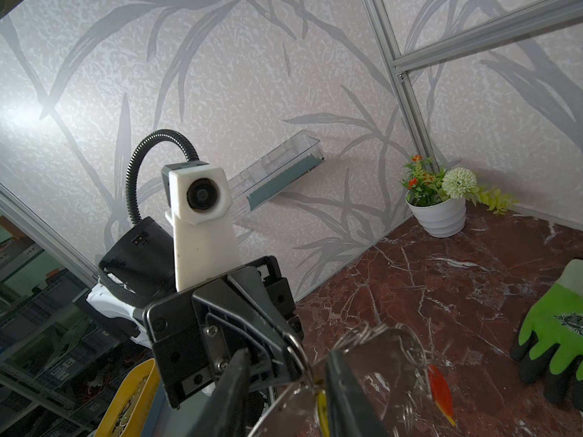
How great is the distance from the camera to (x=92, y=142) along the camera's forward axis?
0.608 m

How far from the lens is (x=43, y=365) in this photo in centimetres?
198.2

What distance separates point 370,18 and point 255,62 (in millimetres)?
326

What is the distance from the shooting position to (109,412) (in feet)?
2.513

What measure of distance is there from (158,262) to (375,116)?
0.730m

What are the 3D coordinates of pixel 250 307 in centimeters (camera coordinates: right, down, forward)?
(-2.3, 4.6, 13.4)

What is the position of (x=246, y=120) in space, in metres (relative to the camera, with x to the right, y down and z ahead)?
(-0.126, -0.253, 0.677)

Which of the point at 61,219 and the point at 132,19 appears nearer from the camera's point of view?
the point at 132,19

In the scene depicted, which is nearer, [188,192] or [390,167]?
[188,192]

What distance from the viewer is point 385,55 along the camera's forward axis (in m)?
0.694

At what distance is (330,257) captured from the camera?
87.8 cm

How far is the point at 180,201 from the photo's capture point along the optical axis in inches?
5.92

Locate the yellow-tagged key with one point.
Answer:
(321, 406)

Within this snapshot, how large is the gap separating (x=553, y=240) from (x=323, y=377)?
660mm

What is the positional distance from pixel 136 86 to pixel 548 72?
32.78 inches

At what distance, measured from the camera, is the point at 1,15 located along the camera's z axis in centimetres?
50.1

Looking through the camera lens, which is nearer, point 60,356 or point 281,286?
point 281,286

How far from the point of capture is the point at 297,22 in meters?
0.633
